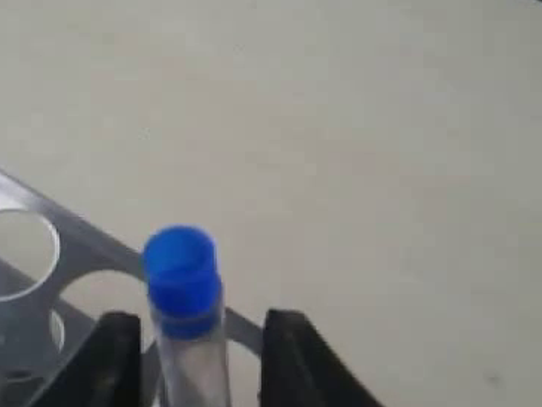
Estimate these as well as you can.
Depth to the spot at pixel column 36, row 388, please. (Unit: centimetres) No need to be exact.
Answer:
That's 13 centimetres.
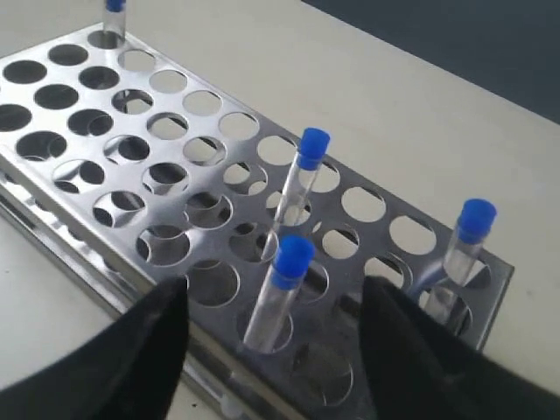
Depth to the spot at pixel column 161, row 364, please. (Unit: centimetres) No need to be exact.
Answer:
That's 9 centimetres.
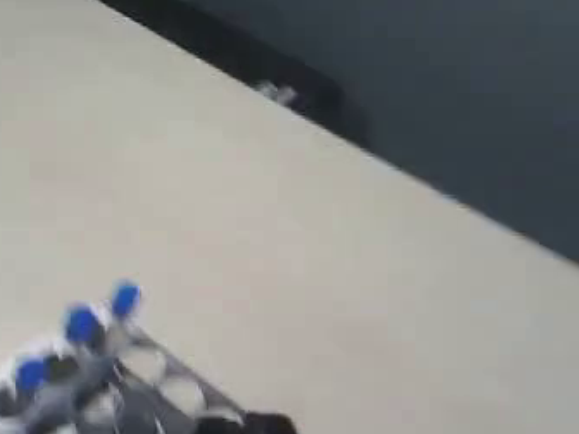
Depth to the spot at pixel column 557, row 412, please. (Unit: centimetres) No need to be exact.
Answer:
That's 52 centimetres.
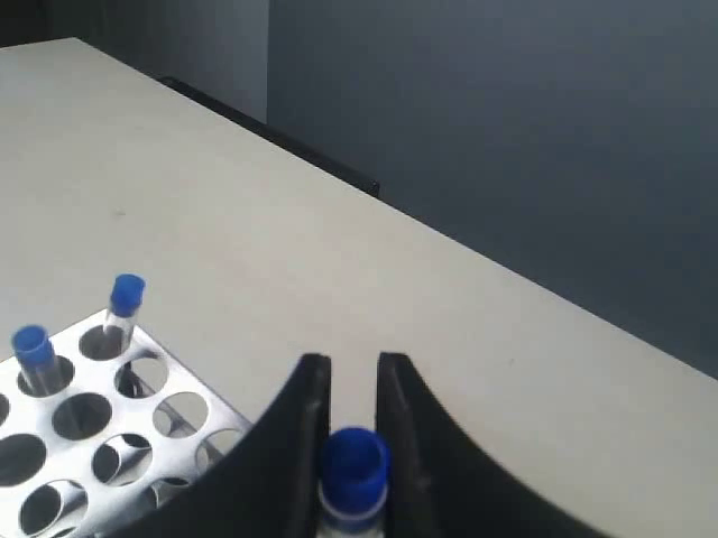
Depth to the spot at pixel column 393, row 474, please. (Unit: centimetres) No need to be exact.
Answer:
That's 9 centimetres.
